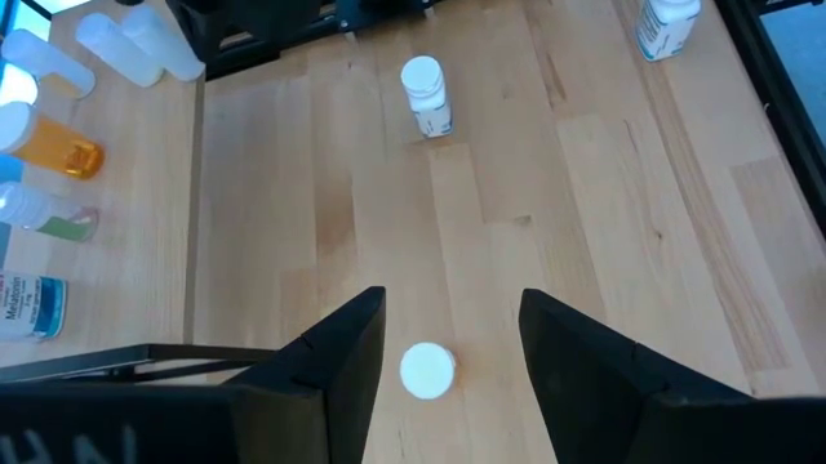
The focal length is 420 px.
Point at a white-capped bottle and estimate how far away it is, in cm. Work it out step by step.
Position in the image: (429, 369)
Opposite edges: (399, 370), (456, 370)
Size in pixels = 456 − 399 = 57 px
Physical size ≈ 4.7 cm
Depth = focal length × physical size / size in pixels = 420 × 4.7 / 57 = 34.6 cm
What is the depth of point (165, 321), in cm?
32.1
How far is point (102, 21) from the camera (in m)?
0.35
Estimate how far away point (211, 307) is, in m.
0.48
